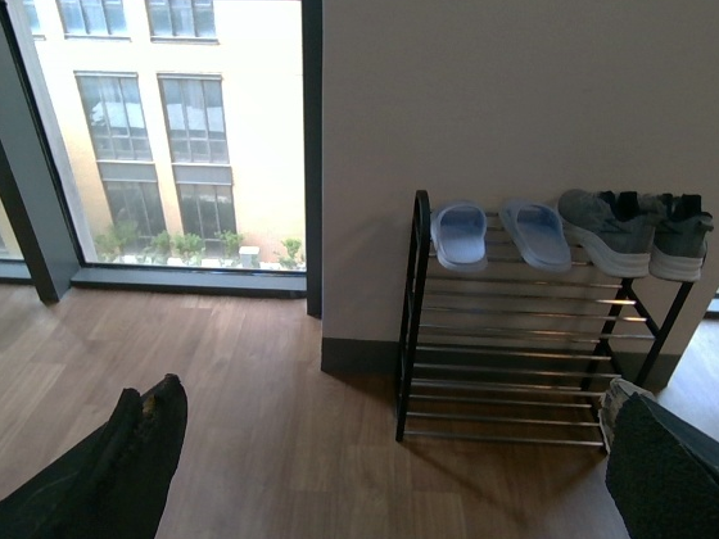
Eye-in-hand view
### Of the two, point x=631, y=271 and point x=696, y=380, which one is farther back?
Point x=696, y=380

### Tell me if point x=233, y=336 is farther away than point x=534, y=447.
Yes

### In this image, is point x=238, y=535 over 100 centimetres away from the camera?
No

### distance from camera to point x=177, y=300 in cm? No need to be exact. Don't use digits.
One hundred forty-four centimetres

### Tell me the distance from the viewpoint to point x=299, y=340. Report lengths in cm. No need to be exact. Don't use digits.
One hundred thirty centimetres

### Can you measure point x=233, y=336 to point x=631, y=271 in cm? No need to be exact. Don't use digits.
Ninety-one centimetres

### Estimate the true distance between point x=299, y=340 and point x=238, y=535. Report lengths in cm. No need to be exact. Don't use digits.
Fifty-two centimetres

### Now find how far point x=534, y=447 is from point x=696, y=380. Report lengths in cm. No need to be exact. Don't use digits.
Fifty-two centimetres

